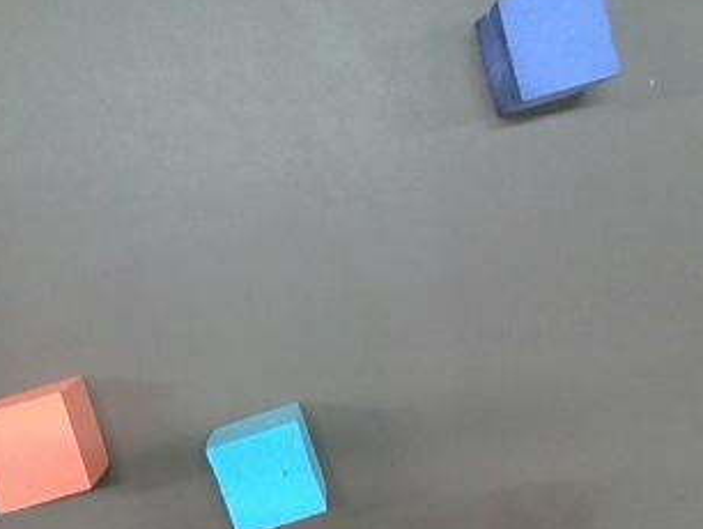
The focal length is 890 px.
The surface at 398,341 sits 583 mm from the camera.
Looking through the camera, the surface at 240,14 is about 568 mm away.
Along the camera's viewing axis, the surface at 497,438 is 591 mm out.
The surface at 44,405 has a depth from the camera of 508 mm.
The surface at 249,272 has a depth from the camera of 574 mm.
